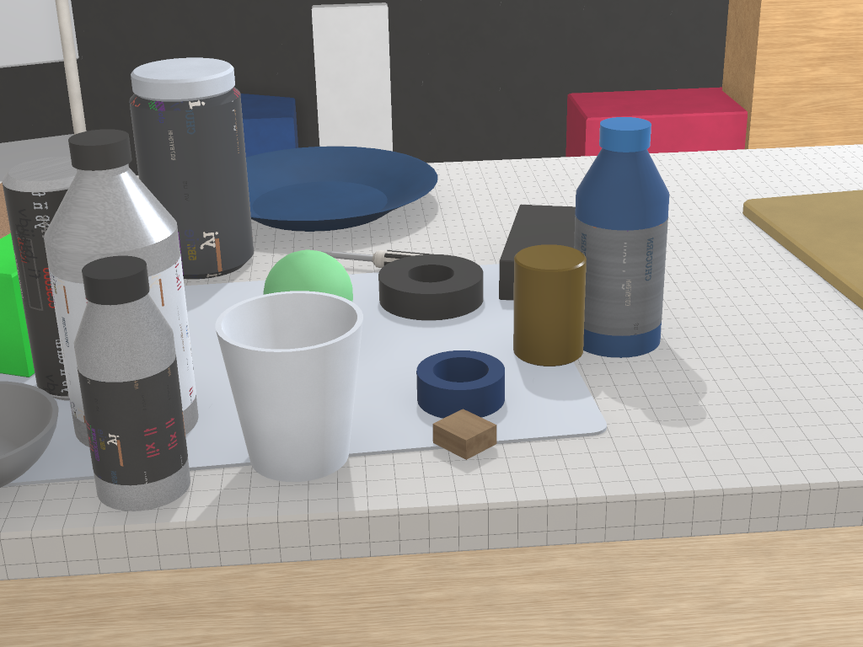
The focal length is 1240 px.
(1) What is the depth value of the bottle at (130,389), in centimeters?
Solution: ~58.8 centimetres
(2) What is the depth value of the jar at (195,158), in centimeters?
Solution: ~85.3 centimetres
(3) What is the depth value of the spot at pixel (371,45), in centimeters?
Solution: ~318.6 centimetres
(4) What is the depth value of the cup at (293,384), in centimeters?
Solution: ~60.5 centimetres
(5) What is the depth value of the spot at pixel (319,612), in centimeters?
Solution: ~199.1 centimetres
